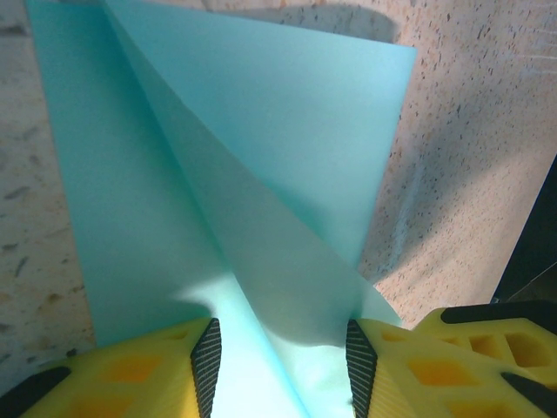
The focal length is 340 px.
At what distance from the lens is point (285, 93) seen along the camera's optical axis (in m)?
0.081

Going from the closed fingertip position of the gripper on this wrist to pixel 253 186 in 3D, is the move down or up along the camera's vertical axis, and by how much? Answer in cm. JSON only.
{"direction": "up", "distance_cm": 3.9}

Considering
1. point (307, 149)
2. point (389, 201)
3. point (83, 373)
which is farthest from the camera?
point (389, 201)

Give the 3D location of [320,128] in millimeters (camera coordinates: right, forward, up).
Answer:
(12, 94, 22)

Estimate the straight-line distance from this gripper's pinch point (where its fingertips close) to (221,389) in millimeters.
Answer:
31

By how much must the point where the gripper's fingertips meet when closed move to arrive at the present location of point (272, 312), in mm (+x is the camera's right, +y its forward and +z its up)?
(-3, 6, 4)

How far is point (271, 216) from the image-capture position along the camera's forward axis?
81mm

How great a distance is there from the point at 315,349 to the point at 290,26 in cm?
9.8

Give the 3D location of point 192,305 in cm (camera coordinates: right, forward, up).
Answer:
(-2.1, 8.4, -2.4)

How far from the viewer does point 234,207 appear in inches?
2.95

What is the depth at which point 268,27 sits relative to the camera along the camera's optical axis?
0.071m

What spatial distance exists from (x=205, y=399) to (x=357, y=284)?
5.2 centimetres

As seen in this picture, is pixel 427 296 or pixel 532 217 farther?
pixel 532 217

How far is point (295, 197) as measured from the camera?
0.311 feet

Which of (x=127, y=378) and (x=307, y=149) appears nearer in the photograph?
(x=127, y=378)

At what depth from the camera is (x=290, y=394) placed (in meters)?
0.135

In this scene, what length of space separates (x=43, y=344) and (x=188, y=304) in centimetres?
3.0

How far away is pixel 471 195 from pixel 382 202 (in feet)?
0.410

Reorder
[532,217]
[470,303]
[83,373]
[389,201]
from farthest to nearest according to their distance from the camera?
[532,217]
[470,303]
[389,201]
[83,373]

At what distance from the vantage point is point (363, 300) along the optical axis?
0.346 ft

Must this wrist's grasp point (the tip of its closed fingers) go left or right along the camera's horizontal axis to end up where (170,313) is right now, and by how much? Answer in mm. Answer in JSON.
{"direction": "left", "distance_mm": 27}

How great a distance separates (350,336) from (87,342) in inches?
2.43

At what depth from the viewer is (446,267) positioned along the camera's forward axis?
0.250m

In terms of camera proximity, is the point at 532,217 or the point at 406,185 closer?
the point at 406,185

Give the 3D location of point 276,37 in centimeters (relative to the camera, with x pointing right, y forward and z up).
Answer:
(0.0, 7.3, 3.7)

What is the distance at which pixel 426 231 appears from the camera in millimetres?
189

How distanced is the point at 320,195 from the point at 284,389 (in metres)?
0.079
